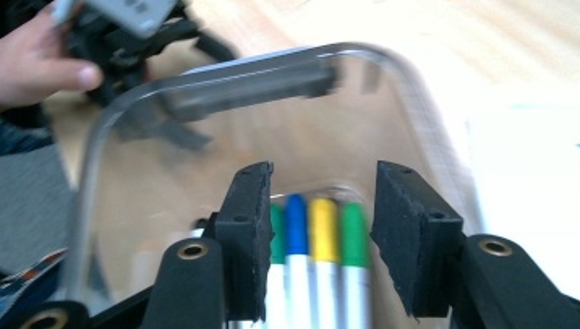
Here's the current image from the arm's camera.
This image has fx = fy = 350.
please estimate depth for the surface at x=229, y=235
I'd estimate 73 mm.
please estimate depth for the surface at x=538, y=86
I'd estimate 291 mm.
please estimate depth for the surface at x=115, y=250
I'd estimate 173 mm.
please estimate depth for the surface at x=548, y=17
I'd estimate 332 mm.
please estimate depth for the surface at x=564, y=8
I'd estimate 333 mm.
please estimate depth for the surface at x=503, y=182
I'd estimate 256 mm.
